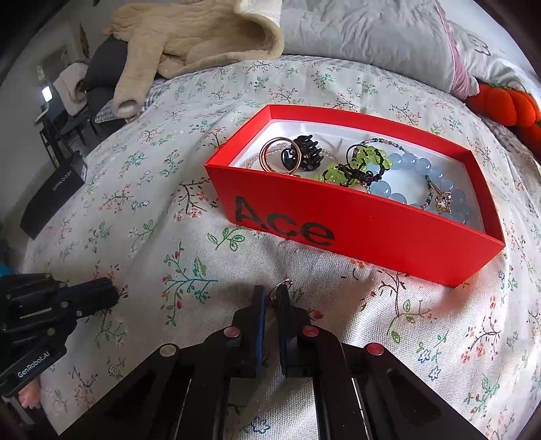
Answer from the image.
Input: I want to know how far the spot at pixel (249, 243) is from the camera.
(A) 14.5 cm
(B) 31.0 cm
(C) 6.8 cm
(D) 3.2 cm
Output: A
Input: Please report the distance between the lens and the spot at pixel (384, 138).
(A) 12.9 cm
(B) 7.4 cm
Output: A
Input: whats closer to the camera the spot at pixel (445, 175) or the spot at pixel (164, 350)
(A) the spot at pixel (445, 175)
(B) the spot at pixel (164, 350)
Output: B
Input: Is the gap between the camera and the spot at pixel (194, 237) smaller than 20 cm?
(A) No
(B) Yes
Output: B
Input: How far does the spot at pixel (418, 229) lie from the point of view of this shot?
(A) 8.2 cm
(B) 4.3 cm
(C) 29.9 cm
(D) 15.7 cm
Output: A
Input: depth of the spot at pixel (127, 90)
(A) 273.0 cm
(B) 151.9 cm
(C) 47.0 cm
(D) 84.5 cm
Output: C
